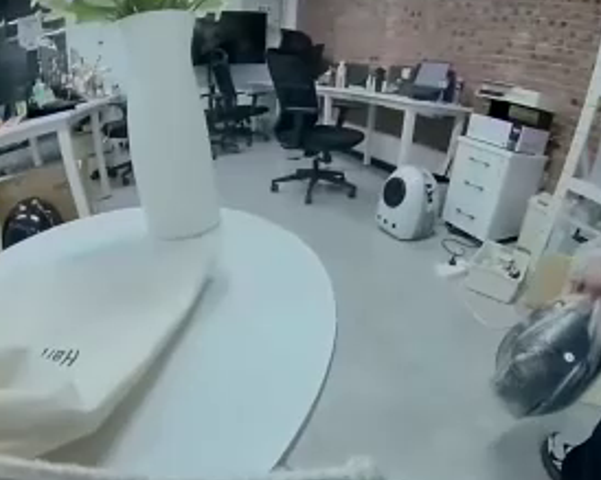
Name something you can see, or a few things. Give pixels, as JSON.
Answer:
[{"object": "small knot", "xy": [367, 478]}]

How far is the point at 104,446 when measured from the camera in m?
0.156

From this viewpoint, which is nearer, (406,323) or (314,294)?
(314,294)

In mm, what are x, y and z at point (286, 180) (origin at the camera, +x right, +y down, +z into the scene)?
(-115, -464, 2697)

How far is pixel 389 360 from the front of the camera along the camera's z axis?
1069 mm

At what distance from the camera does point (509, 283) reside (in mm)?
1358

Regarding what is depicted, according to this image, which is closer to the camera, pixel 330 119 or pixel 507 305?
pixel 507 305

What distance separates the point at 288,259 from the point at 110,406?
207 mm

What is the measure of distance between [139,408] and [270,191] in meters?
2.556

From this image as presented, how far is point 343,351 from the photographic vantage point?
1.119m

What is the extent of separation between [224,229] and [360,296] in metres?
1.099

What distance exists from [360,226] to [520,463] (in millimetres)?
1613

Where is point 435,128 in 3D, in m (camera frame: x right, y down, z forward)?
(1.075, -0.971, 2.646)

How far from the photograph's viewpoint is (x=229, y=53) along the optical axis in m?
4.510

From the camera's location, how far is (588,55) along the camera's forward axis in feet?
4.795

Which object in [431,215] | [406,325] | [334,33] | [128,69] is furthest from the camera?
[334,33]

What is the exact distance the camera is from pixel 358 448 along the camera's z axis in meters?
0.771

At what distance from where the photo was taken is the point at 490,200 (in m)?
1.736
